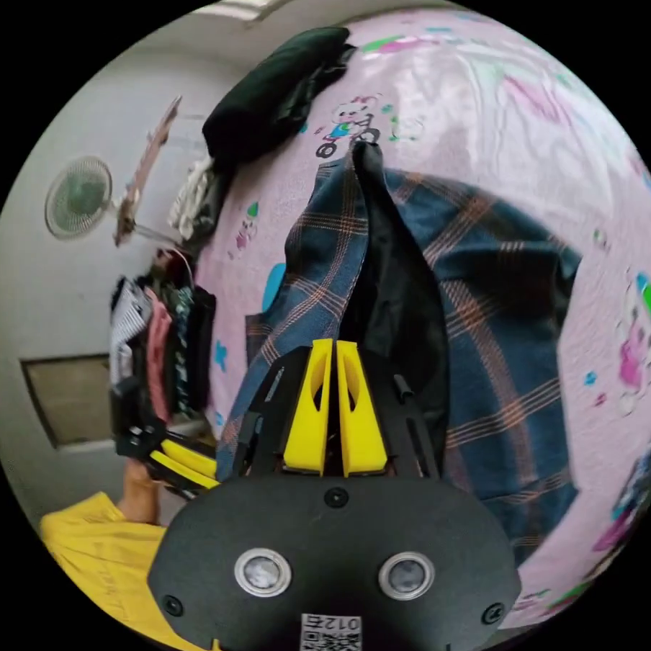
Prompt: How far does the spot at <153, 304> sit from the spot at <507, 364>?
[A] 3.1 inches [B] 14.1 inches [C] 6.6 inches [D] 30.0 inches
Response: [D] 30.0 inches

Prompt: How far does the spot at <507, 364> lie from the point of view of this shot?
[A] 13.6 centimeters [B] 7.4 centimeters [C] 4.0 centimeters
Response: [A] 13.6 centimeters

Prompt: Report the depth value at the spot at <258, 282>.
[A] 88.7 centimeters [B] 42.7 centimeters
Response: [B] 42.7 centimeters

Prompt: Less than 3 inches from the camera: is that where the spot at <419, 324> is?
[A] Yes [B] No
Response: [B] No

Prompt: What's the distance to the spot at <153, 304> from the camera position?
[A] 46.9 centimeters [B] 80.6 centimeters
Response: [A] 46.9 centimeters

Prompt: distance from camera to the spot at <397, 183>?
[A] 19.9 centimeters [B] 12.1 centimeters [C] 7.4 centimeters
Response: [A] 19.9 centimeters

